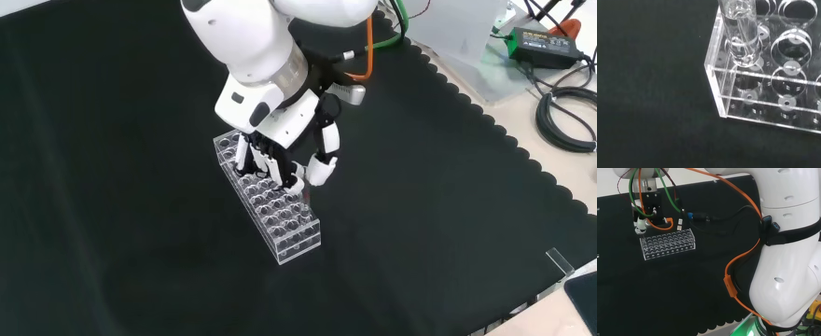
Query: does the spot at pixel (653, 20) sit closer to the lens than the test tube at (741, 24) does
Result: Nope
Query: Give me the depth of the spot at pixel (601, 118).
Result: About 291 mm
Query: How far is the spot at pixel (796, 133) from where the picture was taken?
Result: About 269 mm
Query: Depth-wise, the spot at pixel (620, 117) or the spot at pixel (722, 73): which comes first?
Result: The spot at pixel (722, 73)
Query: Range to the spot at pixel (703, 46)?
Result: About 304 mm
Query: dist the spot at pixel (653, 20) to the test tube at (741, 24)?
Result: About 126 mm
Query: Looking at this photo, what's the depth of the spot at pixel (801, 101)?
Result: About 269 mm
